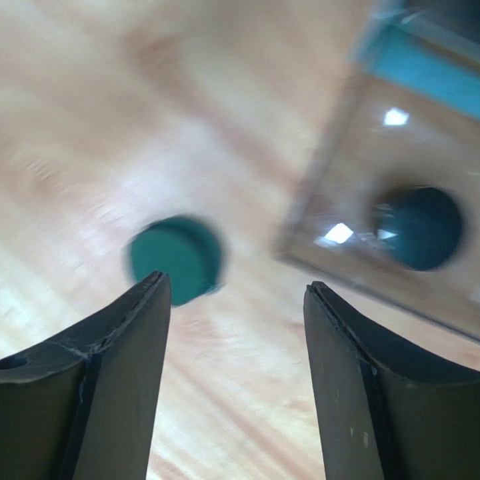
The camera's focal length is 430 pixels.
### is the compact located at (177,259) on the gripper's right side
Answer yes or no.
No.

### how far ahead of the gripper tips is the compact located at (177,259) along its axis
About 72 millimeters.

